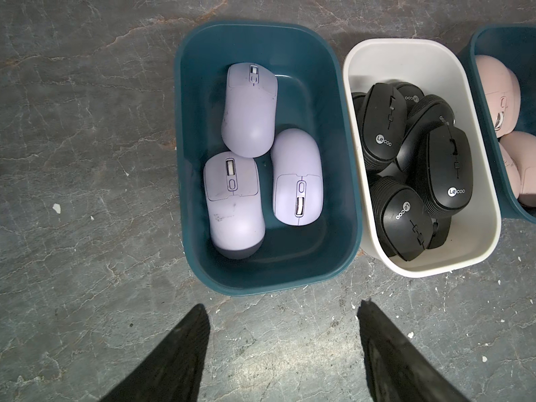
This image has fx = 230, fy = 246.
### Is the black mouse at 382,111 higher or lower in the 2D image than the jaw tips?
higher

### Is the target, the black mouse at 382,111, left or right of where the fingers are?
right

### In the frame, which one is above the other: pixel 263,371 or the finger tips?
the finger tips

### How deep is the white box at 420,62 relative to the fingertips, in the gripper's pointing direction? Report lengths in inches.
~10.4 inches

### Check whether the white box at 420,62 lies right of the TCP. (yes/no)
yes

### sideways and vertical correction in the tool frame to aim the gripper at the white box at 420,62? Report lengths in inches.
6.8 inches to the right, 3.8 inches up

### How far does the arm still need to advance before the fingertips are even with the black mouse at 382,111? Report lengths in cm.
~19.9 centimeters

